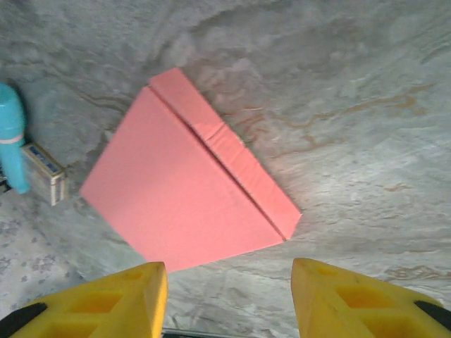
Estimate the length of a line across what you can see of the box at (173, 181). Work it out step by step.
Real size ≈ 12.9 cm
Endpoints: (122, 122), (236, 254)
Apparent size = √((236 − 122)² + (254 − 122)²) = 174 px
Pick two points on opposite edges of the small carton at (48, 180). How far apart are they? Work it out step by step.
Real size ≈ 8.1 cm
Endpoints: (23, 156), (65, 196)
Apparent size = √((65 − 23)² + (196 − 156)²) = 58 px
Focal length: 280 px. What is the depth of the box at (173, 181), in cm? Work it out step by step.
Distance from the camera = focal length × real size ÷ apparent size = 280 × 12.9 ÷ 174 = 20.8 cm
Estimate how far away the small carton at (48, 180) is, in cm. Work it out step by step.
Distance from the camera = focal length × real size ÷ apparent size = 280 × 8.1 ÷ 58 = 39.1 cm
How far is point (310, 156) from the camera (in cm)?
16.8
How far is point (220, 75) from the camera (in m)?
0.169
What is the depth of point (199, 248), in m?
0.237
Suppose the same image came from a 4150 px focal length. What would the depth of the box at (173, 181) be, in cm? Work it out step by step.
Distance from the camera = focal length × real size ÷ apparent size = 4150 × 12.9 ÷ 174 = 307.7 cm
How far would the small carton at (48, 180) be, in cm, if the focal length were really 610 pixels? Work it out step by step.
Distance from the camera = focal length × real size ÷ apparent size = 610 × 8.1 ÷ 58 = 85.2 cm
